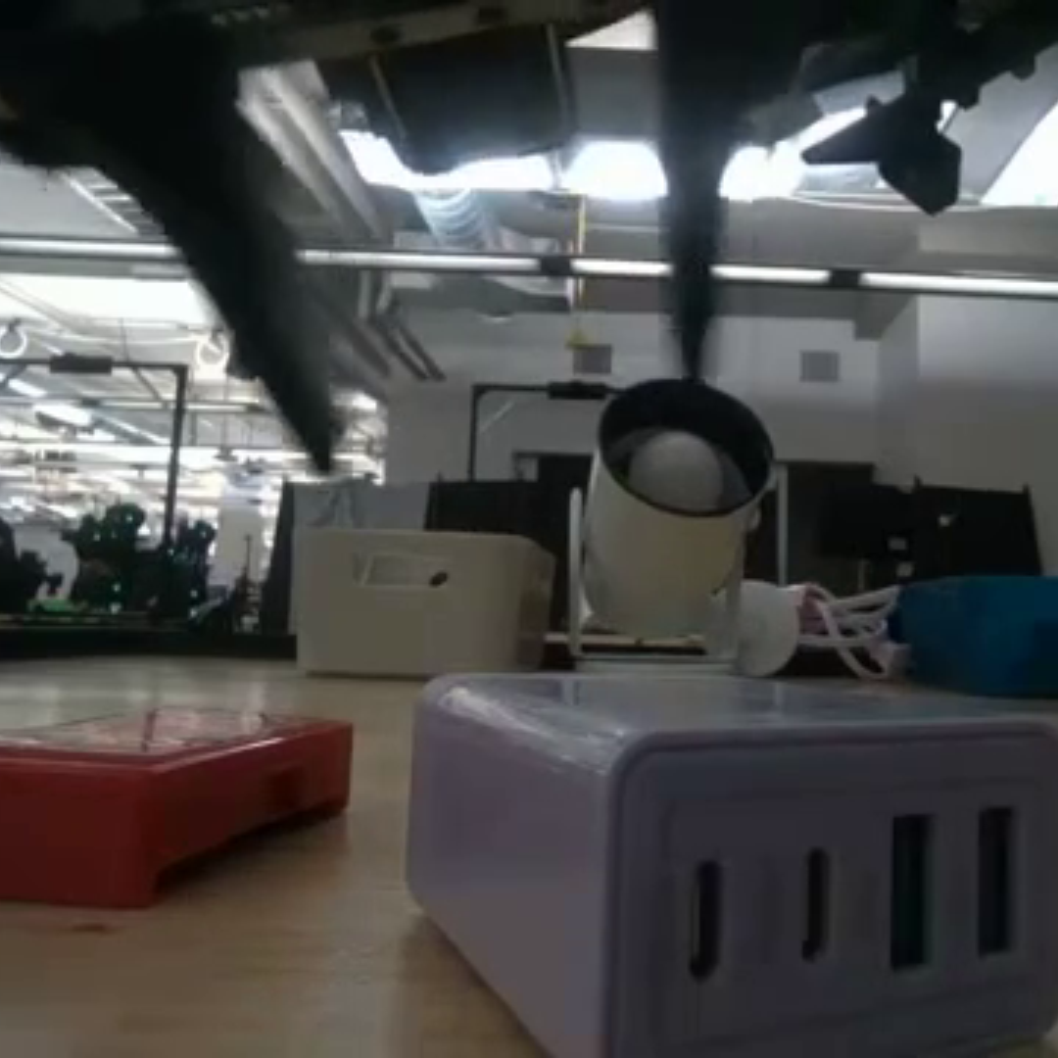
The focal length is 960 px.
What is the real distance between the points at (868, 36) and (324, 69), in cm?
12.6
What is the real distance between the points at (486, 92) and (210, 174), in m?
0.100
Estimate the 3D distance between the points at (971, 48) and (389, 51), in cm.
42.1
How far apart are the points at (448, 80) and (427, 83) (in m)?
0.005
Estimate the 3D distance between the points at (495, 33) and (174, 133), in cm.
9.4
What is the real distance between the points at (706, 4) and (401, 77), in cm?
10.4
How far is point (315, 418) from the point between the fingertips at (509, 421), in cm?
3.3
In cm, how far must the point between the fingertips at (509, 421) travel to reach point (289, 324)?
4.1
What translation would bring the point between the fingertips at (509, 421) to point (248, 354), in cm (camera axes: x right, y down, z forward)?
-4.2, -1.0, -1.2
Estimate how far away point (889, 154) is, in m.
0.568
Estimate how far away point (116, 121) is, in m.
0.151
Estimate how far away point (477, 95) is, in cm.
23.5
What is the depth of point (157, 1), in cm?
15.7
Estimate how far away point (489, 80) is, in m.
0.231
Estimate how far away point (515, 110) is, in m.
0.241
